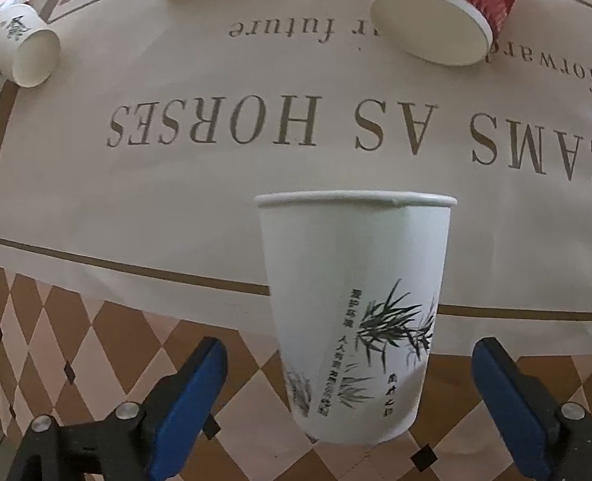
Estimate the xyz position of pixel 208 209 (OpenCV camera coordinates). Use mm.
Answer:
(-47, -16, 178)

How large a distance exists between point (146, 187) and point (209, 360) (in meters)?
0.125

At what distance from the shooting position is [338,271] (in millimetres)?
95

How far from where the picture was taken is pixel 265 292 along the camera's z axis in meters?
0.169

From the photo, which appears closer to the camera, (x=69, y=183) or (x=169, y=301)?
(x=169, y=301)

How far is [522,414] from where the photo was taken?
0.213 ft

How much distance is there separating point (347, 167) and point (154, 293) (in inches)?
4.98

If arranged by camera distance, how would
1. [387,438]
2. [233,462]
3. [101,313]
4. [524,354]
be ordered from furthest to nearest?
[101,313] > [233,462] > [524,354] > [387,438]

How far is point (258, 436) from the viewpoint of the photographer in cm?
16.6

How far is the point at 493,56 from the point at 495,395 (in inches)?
6.95

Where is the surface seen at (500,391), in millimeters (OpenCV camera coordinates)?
(59, 45, 80)

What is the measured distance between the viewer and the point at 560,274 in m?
0.138

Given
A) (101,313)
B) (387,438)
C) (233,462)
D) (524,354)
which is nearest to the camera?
(387,438)

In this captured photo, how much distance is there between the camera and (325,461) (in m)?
0.158

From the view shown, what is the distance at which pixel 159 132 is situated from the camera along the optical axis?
189 mm

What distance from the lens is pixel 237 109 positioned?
178 mm

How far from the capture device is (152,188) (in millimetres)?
187

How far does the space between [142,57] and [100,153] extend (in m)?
0.072

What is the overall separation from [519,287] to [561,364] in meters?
0.055

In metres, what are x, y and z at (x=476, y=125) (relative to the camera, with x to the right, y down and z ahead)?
(0.092, -0.061, 0.152)

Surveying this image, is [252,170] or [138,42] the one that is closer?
[252,170]

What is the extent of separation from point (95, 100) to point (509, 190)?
0.275m

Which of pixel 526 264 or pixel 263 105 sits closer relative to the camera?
pixel 526 264
